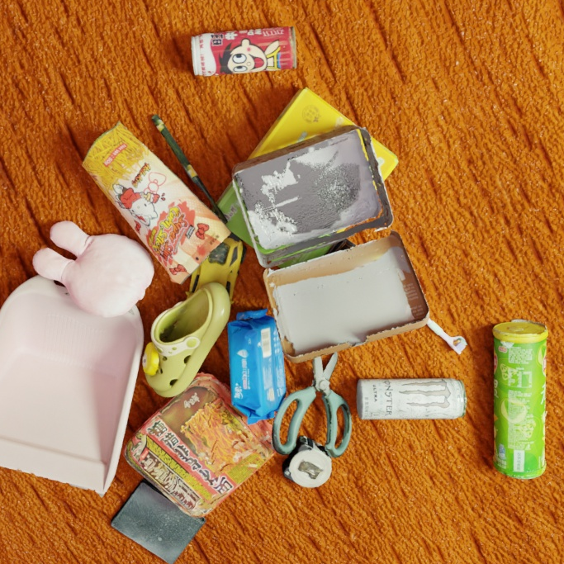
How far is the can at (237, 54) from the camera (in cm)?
98.1
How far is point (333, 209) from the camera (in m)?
0.866
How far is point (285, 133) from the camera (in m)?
0.976
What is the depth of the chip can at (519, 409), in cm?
106.8
